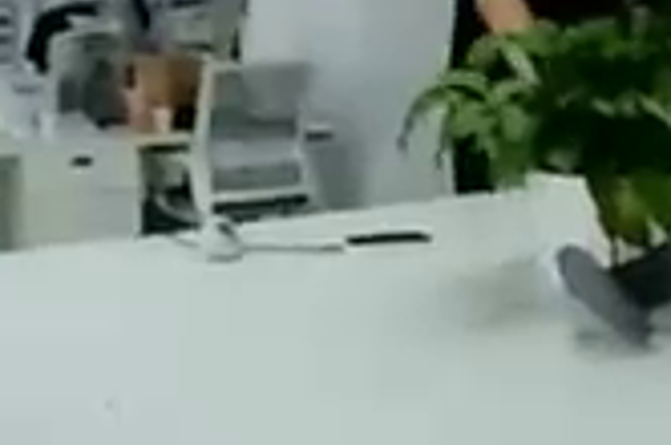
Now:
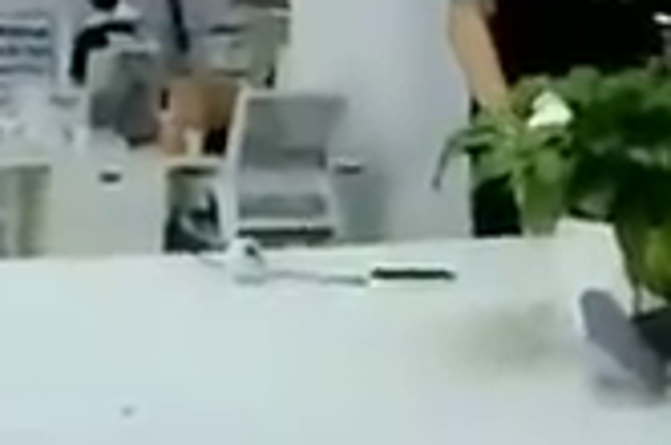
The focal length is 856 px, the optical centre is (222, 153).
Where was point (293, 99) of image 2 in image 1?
[258, 68]
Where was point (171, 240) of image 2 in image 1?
[148, 221]
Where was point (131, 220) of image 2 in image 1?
[106, 203]
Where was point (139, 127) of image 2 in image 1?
[107, 108]
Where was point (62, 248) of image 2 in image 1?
[38, 239]
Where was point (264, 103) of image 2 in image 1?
[230, 75]
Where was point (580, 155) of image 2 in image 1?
[544, 110]
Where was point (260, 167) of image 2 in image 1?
[231, 140]
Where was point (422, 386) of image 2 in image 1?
[403, 353]
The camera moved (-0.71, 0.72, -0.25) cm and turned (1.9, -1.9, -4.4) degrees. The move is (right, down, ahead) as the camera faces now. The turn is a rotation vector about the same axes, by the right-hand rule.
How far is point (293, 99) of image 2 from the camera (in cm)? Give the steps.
In image 1: (258, 68)
Lens distortion: small
With the camera's turn undone = (258, 68) rotated by (-1.9, 1.9, 4.4) degrees = (292, 101)
Disparity in y = 101 - 99 = 2 px, too small to triangulate
Estimated depth ~ 301.9 cm
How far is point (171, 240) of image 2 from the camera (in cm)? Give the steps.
In image 1: (148, 221)
Lens distortion: small
With the camera's turn undone = (148, 221) rotated by (-1.9, 1.9, 4.4) degrees = (170, 245)
Disparity in y = 245 - 240 = 5 px, too small to triangulate
Estimated depth ~ 308.3 cm
